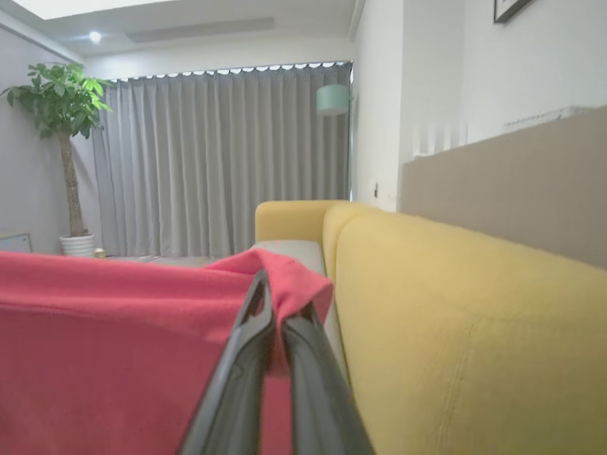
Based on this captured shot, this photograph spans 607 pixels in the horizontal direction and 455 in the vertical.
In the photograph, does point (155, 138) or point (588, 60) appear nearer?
point (588, 60)

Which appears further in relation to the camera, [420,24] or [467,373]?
[420,24]

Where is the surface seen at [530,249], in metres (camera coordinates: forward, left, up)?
(0.498, -0.345, -0.034)

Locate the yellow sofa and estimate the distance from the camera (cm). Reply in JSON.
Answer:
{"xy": [470, 329], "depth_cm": 32.5}

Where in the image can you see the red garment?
[28, 329]

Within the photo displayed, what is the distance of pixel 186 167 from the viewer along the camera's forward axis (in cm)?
361.9

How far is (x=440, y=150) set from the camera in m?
1.525

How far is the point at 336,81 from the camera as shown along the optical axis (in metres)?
3.531

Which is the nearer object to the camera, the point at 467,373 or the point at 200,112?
the point at 467,373

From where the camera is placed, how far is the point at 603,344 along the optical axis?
0.290 meters

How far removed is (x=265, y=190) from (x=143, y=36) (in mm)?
2056

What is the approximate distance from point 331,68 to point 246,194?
5.371 ft

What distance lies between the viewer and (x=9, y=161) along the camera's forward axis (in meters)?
2.479

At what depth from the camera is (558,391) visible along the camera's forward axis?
283 millimetres

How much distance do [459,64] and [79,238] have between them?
134.12 inches

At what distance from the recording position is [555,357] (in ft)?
0.951

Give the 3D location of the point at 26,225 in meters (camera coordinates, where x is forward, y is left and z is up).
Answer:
(2.592, 2.535, 0.026)

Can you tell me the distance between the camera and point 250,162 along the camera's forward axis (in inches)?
141.77

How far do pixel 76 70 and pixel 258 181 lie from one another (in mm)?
2079
